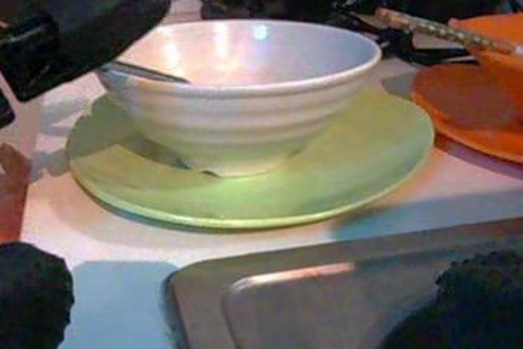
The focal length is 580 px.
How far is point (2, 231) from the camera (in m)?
0.463
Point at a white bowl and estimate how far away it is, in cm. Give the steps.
Pixel: (206, 120)
Endpoints: (113, 98), (350, 98)
Size in the image = 350 - 113 = 237 px
True size ≈ 11.6 cm
Distance from the camera = focal length · true size / size in the image = 580 · 11.6 / 237 = 28.4 cm
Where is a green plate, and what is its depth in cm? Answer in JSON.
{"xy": [376, 144], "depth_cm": 33.6}
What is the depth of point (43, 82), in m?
0.218
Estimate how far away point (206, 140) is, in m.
0.290
